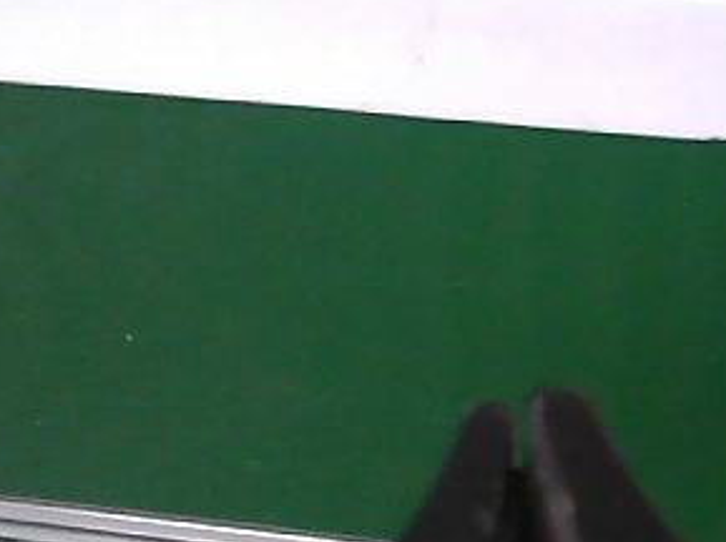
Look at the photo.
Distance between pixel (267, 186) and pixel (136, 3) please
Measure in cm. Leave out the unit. 20.7
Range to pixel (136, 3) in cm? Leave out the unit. 56.0
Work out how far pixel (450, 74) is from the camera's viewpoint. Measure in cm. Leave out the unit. 51.1
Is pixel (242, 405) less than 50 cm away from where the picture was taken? yes
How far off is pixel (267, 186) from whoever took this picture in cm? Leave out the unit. 38.9
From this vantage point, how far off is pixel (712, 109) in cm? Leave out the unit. 48.2
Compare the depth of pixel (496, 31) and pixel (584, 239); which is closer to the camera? pixel (584, 239)
